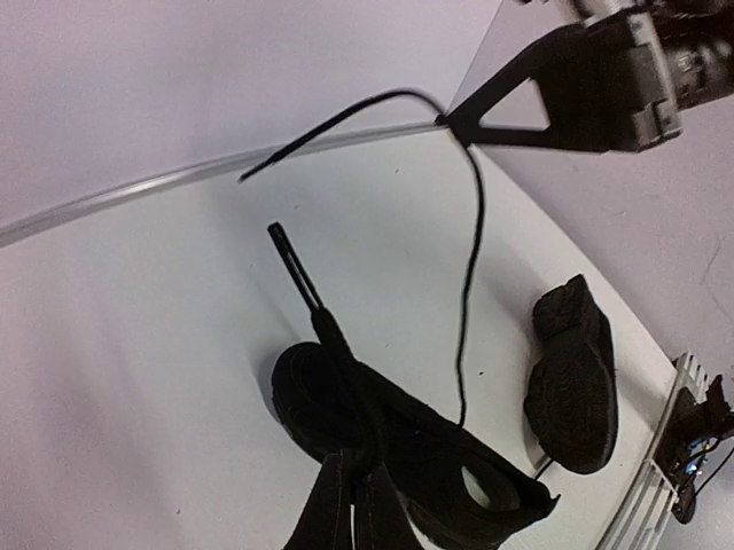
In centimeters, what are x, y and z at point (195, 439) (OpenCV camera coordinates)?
(-14.9, 15.8, 31.4)

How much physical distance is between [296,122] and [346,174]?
12.8 centimetres

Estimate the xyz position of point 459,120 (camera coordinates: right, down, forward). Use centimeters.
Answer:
(5.0, -7.3, 17.9)

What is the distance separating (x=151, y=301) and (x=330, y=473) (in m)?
0.373

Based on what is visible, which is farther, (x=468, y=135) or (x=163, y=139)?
(x=163, y=139)

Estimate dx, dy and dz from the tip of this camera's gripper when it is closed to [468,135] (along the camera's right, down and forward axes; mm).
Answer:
(55, -118, 88)

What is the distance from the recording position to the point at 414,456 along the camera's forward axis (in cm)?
27.8

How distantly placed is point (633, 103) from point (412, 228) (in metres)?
0.437

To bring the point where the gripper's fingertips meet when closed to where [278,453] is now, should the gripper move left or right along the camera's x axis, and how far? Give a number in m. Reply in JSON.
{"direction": "left", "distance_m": 0.074}

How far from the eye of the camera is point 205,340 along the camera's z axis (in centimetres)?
37.7

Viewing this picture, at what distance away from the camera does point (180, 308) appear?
1.277ft

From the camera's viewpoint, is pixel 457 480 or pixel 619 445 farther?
pixel 619 445

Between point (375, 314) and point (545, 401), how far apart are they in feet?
0.756

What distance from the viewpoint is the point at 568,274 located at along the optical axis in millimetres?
620

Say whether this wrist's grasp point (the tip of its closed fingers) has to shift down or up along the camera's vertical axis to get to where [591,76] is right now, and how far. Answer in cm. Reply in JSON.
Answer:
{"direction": "up", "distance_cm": 14.2}

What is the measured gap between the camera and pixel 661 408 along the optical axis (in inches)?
19.45

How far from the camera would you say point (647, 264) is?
23.66 inches

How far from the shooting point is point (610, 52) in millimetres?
132

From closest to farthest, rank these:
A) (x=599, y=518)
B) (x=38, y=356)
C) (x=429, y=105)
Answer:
(x=38, y=356), (x=599, y=518), (x=429, y=105)

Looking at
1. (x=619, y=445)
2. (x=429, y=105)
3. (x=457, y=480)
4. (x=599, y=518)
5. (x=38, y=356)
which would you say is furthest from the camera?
(x=429, y=105)

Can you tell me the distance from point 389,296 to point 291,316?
0.413 feet

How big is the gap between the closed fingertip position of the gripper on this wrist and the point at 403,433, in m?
0.214

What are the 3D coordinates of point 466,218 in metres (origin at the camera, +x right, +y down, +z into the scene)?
(0.179, -0.082, 0.623)

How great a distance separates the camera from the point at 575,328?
1.439ft

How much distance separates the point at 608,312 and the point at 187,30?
775mm

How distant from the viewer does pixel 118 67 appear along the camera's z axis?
35.6cm

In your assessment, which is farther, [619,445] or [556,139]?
[619,445]
